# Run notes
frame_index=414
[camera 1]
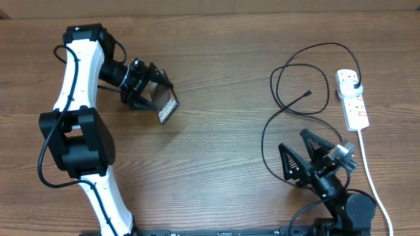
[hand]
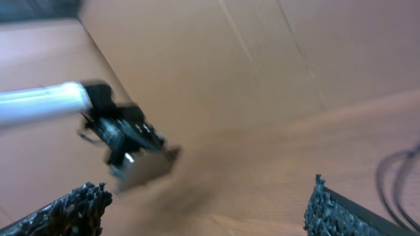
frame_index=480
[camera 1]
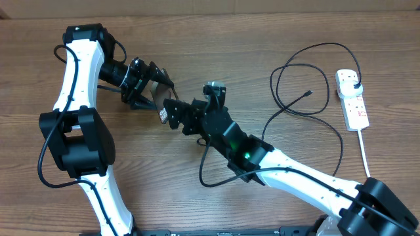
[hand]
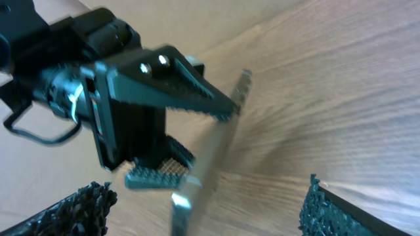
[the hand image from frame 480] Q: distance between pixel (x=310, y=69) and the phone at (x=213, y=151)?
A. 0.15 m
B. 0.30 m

B

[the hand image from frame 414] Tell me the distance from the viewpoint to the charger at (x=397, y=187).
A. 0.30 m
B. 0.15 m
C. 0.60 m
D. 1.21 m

A

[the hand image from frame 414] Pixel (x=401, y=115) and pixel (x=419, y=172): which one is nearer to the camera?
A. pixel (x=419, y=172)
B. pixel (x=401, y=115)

A

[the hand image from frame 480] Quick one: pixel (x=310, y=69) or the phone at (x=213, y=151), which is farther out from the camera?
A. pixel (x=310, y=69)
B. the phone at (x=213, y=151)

A

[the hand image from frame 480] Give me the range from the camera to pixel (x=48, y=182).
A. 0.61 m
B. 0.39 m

A

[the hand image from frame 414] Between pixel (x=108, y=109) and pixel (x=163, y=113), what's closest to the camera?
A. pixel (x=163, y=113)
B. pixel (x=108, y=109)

B

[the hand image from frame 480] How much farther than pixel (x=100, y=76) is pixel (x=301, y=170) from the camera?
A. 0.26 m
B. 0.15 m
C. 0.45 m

B

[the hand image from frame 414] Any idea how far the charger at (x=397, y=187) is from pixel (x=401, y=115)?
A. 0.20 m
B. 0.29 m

A

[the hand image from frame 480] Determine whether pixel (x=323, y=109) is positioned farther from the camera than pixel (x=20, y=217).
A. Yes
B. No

B

